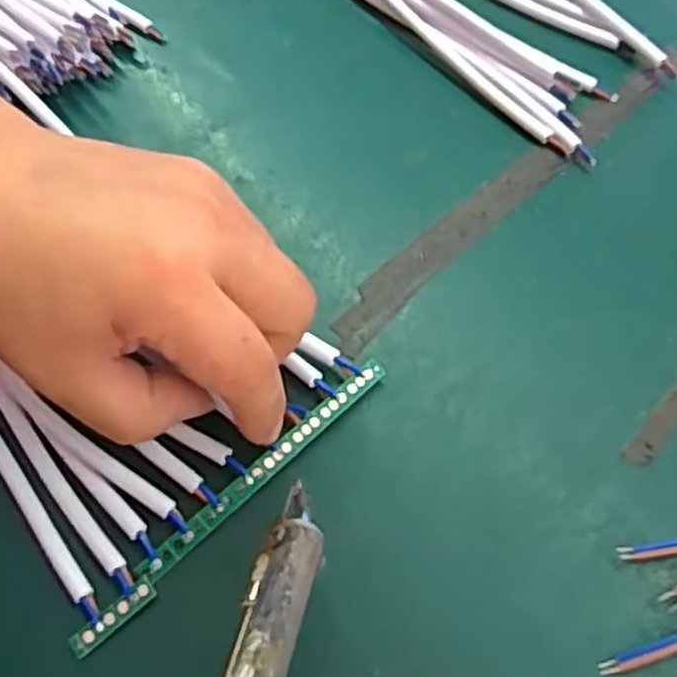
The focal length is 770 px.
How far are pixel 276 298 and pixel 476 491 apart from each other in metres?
0.094

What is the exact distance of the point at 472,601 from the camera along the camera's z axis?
0.799 ft

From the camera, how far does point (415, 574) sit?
0.813ft

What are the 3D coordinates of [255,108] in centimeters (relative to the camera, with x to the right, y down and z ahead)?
(-4.0, -11.2, 36.9)

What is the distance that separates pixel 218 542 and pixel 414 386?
0.086 metres

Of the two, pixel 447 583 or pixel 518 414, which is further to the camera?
pixel 518 414

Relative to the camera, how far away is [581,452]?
0.866 ft

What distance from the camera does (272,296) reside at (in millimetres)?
236

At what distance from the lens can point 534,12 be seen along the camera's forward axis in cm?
36.9

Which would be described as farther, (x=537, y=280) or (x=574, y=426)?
(x=537, y=280)

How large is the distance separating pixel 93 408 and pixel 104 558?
5.2 centimetres

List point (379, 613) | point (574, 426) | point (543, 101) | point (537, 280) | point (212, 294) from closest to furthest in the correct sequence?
point (212, 294)
point (379, 613)
point (574, 426)
point (537, 280)
point (543, 101)

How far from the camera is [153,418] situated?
243 mm

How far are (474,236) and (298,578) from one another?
0.164 metres

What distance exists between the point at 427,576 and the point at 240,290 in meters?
0.109

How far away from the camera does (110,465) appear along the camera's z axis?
0.255m

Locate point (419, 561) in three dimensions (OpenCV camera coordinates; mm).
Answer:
(26, 71, 249)

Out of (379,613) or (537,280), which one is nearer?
(379,613)

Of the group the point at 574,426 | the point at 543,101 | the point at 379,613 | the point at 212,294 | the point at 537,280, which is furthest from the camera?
the point at 543,101

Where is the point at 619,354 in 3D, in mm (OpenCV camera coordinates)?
(104, 5, 282)

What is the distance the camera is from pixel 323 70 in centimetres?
36.9

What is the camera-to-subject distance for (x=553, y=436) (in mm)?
267

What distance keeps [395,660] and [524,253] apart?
15.9 cm
